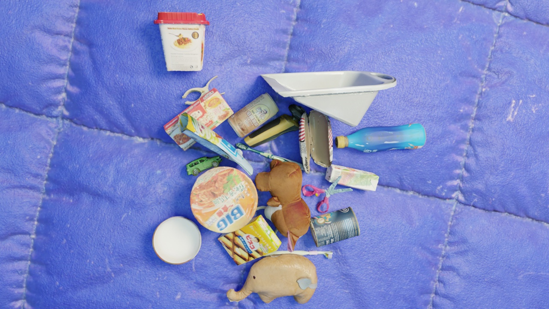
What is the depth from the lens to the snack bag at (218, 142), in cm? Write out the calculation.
Opposite edges: (178, 120), (251, 167)
Physical size across the line of sight ~ 19.6 cm
Size in pixels = sqrt((251 - 178)**2 + (167 - 120)**2) = 87 px
Focal length ~ 390 px
Depth = focal length * physical size / size in pixels = 390 * 19.6 / 87 = 87.9 cm
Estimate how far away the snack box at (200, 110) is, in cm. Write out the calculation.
Opposite edges: (172, 139), (224, 99)
Physical size across the line of sight ~ 15.5 cm
Size in pixels = sqrt((224 - 172)**2 + (139 - 99)**2) = 66 px
Depth = focal length * physical size / size in pixels = 390 * 15.5 / 66 = 91.6 cm
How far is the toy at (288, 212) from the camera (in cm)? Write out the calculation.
Opposite edges: (271, 161), (296, 243)
Physical size across the line of sight ~ 20.3 cm
Size in pixels = sqrt((296 - 271)**2 + (243 - 161)**2) = 86 px
Depth = focal length * physical size / size in pixels = 390 * 20.3 / 86 = 92.1 cm
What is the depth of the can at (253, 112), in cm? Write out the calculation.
Opposite edges: (233, 129), (273, 101)
Physical size across the line of sight ~ 11.9 cm
Size in pixels = sqrt((273 - 233)**2 + (129 - 101)**2) = 49 px
Depth = focal length * physical size / size in pixels = 390 * 11.9 / 49 = 94.7 cm
